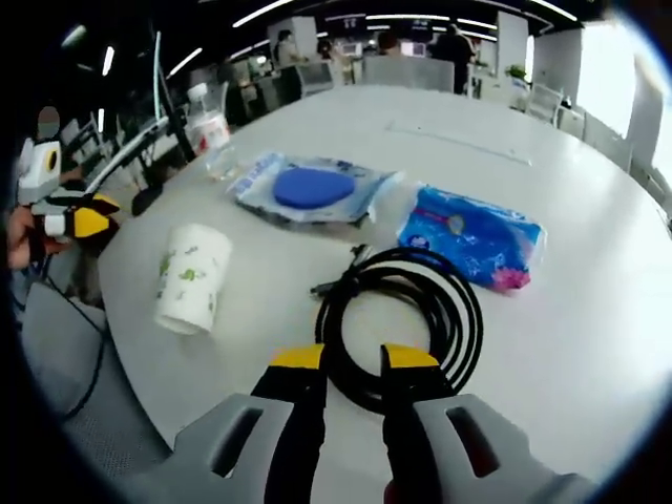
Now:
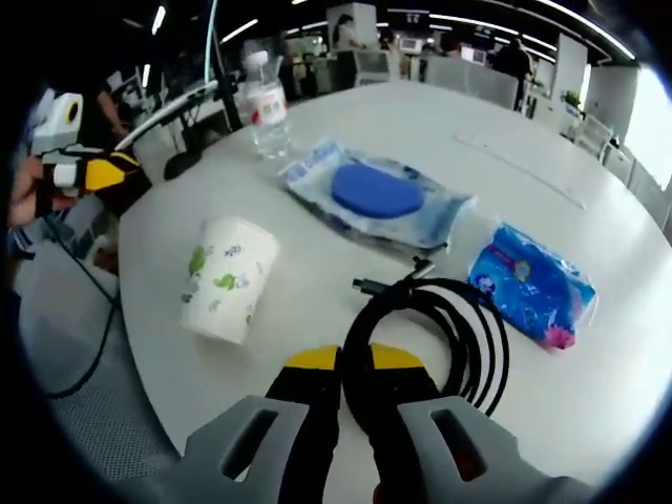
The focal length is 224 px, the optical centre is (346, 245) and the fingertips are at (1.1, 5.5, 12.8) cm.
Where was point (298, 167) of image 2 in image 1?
[245, 180]
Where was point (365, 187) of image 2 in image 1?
[303, 185]
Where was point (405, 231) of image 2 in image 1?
[338, 213]
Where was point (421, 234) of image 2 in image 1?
[351, 212]
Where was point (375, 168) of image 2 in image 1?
[311, 168]
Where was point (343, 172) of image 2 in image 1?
[283, 177]
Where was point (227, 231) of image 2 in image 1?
[185, 236]
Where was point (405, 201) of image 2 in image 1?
[338, 189]
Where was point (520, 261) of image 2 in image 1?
[452, 217]
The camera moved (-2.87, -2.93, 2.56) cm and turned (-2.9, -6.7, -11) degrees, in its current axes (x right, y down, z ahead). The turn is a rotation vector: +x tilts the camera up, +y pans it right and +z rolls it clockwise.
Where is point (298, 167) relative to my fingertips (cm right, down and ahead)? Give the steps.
Same point in image 1: (245, 180)
Lens distortion: too large to triangulate
Estimated depth ~ 26.2 cm
Right of the camera ~ -6.0 cm
Down from the camera ~ -9.8 cm
Offset = (right, down, depth) - fingertips = (-6.0, -9.8, 26.2) - (1.1, 5.5, 12.8) = (-7.1, -15.3, 13.4) cm
Between the fingers? no
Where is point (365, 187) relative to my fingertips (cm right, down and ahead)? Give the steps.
Same point in image 1: (303, 185)
Lens distortion: too large to triangulate
Estimated depth ~ 23.7 cm
Right of the camera ~ 2.1 cm
Down from the camera ~ -6.3 cm
Offset = (right, down, depth) - fingertips = (2.1, -6.3, 23.7) - (1.1, 5.5, 12.8) = (1.0, -11.8, 10.9) cm
Between the fingers? no
